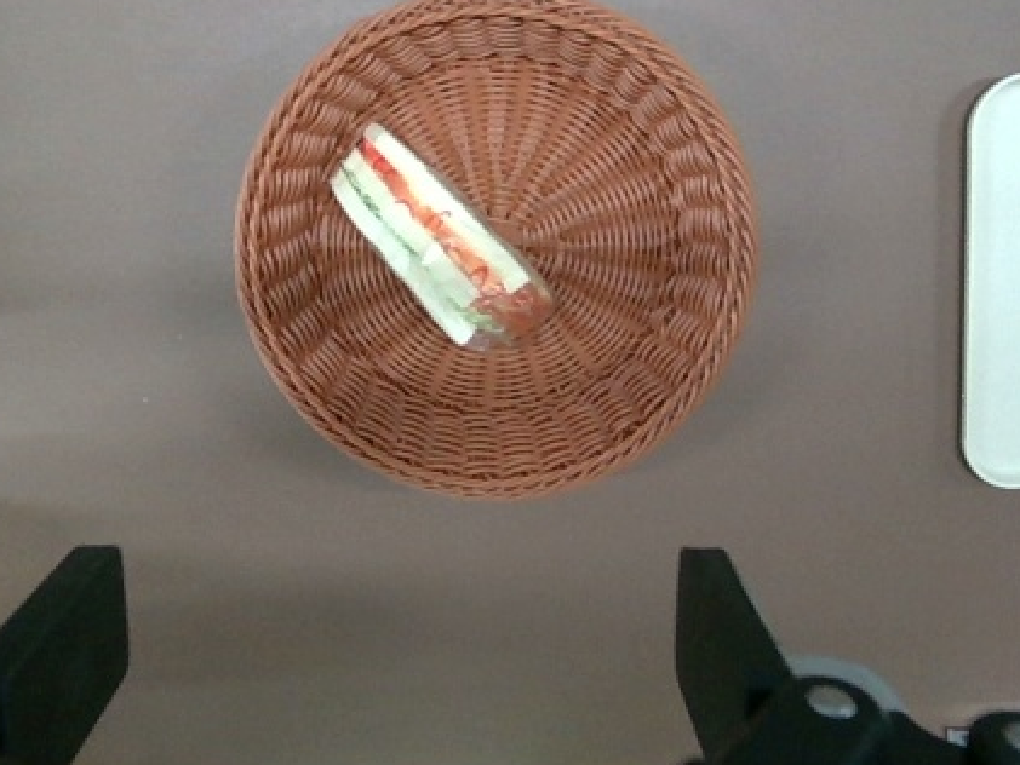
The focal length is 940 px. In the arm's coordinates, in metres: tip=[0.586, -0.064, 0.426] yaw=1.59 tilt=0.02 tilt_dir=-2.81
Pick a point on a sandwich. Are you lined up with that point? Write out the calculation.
Sandwich: at (437, 240)
Where the gripper would land: (454, 273)
Offset right in the picture ≈ -0.009 m
Offset up in the picture ≈ 0.014 m
Picture right, in the arm's axes = (cos(yaw), sin(yaw)) = (cos(1.59), sin(1.59)) = (-0.019, 1.000)
Picture up, in the arm's axes = (-sin(yaw), cos(yaw)) = (-1.000, -0.019)
Move = offset right · picture right + offset up · picture up = -0.009 · (-0.019, 1.000) + 0.014 · (-1.000, -0.019) = (-0.014, -0.009) m
Target = tip + move = (0.586, -0.064) + (-0.014, -0.009) = (0.572, -0.073) m
Distance to move = √((-0.014)² + (-0.009)²) = 0.017 m
Lined up (within 0.02 m)? 0.017 < 0.02, so yes
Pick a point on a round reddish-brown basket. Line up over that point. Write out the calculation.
Round reddish-brown basket: at (631, 141)
Where the gripper would land: (454, 273)
Offset right in the picture ≈ 0.103 m
Offset up in the picture ≈ 0.062 m
Picture right, in the arm's axes = (cos(yaw), sin(yaw)) = (cos(1.59), sin(1.59)) = (-0.019, 1.000)
Picture up, in the arm's axes = (-sin(yaw), cos(yaw)) = (-1.000, -0.019)
Move = offset right · picture right + offset up · picture up = 0.103 · (-0.019, 1.000) + 0.062 · (-1.000, -0.019) = (-0.064, 0.102) m
Target = tip + move = (0.586, -0.064) + (-0.064, 0.102) = (0.522, 0.038) m
Distance to move = √((-0.064)² + 0.102²) = 0.120 m
Lined up before moving (within 0.02 m)? 0.120 ≥ 0.02, so no
